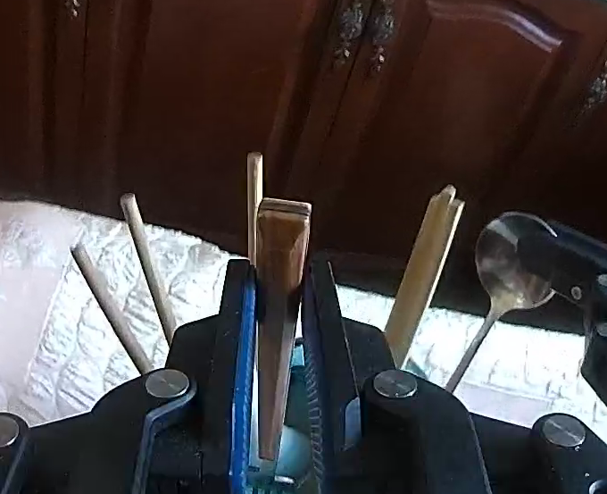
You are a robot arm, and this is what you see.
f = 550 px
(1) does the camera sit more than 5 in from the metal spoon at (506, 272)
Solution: yes
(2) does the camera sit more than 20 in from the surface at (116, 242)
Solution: no
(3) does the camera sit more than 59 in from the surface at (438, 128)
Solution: no
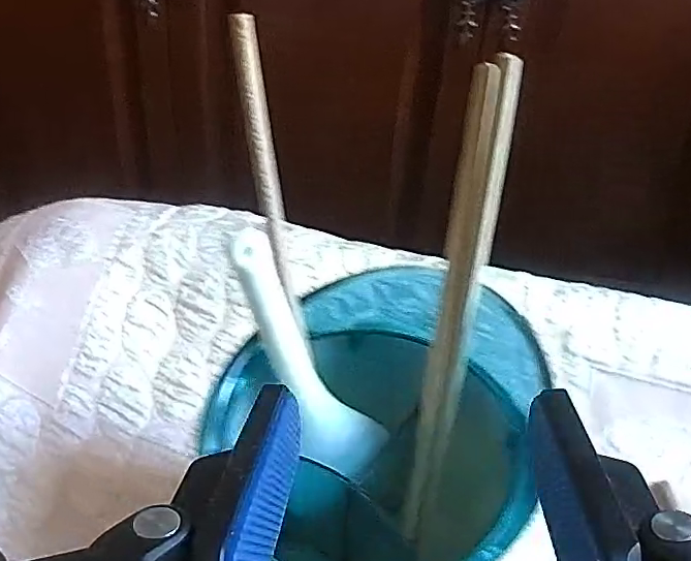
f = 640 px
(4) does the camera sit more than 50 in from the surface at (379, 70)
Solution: no
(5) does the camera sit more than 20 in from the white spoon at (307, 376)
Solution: no
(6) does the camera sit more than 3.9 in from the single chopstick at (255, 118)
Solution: yes
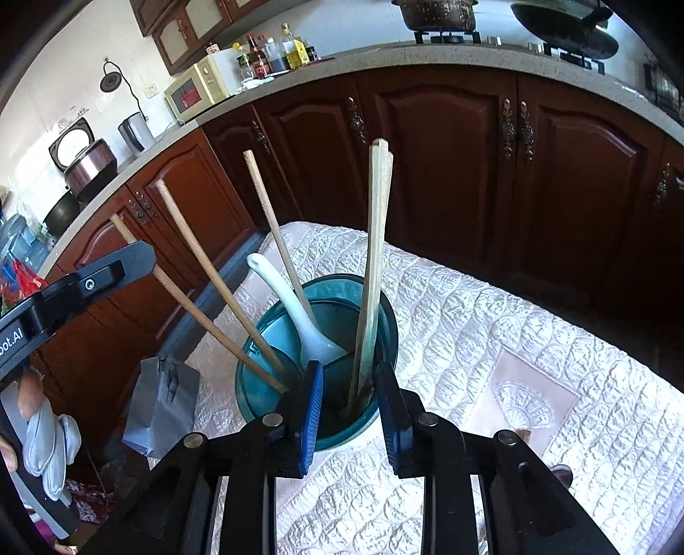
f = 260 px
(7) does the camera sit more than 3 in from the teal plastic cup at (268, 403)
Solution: yes
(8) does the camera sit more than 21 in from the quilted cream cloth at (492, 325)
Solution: no
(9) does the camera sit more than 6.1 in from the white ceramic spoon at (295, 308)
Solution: yes
